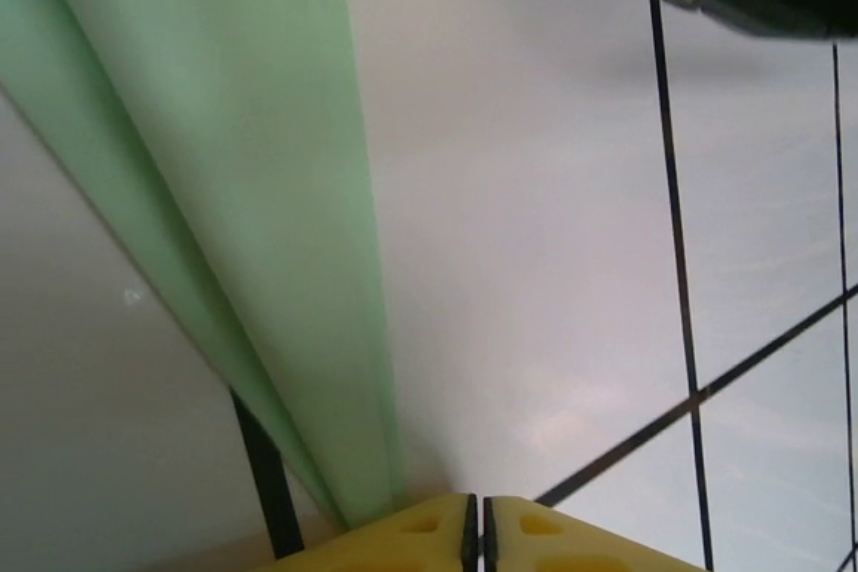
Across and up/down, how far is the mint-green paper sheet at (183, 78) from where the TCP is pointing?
Left: 3.5 centimetres and up: 6.6 centimetres.

